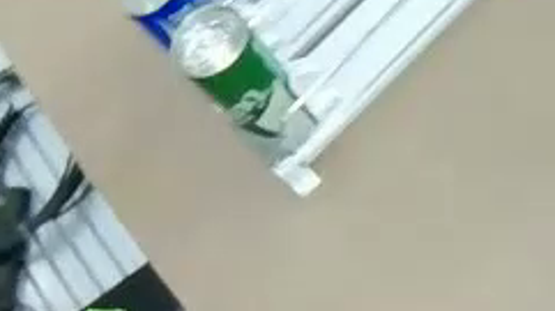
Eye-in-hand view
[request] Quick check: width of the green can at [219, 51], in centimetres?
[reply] 4.4
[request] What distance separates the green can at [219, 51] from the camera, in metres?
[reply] 0.506
